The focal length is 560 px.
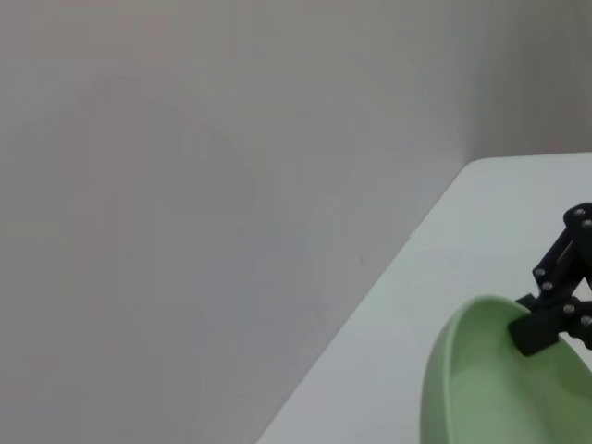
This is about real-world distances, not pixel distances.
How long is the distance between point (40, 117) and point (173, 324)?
0.190m

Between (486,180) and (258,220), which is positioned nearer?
(258,220)

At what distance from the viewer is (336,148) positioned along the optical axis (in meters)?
0.598

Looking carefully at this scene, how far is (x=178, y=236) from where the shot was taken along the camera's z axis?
45.8 centimetres

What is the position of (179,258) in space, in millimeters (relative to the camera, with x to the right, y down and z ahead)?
(-90, 28, 461)

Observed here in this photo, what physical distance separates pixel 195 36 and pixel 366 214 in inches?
11.62

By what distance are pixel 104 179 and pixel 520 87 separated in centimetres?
73.8

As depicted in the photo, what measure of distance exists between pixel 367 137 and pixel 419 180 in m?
0.130

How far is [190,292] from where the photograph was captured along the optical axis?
1.550 feet

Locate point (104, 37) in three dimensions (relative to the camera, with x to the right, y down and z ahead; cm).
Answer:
(-12.8, -13.0, 39.4)

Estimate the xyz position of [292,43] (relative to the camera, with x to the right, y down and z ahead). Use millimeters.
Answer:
(3, -171, 532)

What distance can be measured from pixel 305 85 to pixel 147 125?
0.185 metres

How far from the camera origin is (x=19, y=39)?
13.91 inches

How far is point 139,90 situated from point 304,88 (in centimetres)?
18.6

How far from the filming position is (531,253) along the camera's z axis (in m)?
0.618

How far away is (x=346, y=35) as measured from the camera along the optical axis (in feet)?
1.927

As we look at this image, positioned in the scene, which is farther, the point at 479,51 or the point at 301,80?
the point at 479,51

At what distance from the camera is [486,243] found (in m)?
0.662

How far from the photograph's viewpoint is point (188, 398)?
0.483 metres

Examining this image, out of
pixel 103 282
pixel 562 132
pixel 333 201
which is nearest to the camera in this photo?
pixel 103 282

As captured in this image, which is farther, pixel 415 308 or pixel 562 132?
pixel 562 132

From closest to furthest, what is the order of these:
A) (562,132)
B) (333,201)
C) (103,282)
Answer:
(103,282) → (333,201) → (562,132)

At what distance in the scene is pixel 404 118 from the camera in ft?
2.252
